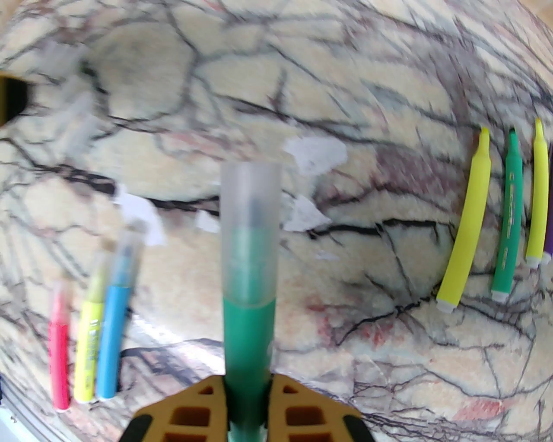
### Suppose the blue plastic marker pen near column 129, row 247 and the pen cap near column 250, row 186 switched positions. On which side of the blue plastic marker pen near column 129, row 247 would the pen cap near column 250, row 186 then be, right or left?
Left.

### Which way in the image should the yellow marker pen near column 454, row 281 be dragged so it ends up nearer the blue plastic marker pen near column 129, row 247, left or right?
Left.

### To centre the yellow marker pen near column 454, row 281 in a zoomed-in view, which direction should the view window pan, left or right?
Right.

### Would the blue plastic marker pen near column 129, row 247 need a longer hook than the pen cap near column 250, row 186 to pull it in to the camera?
Yes.

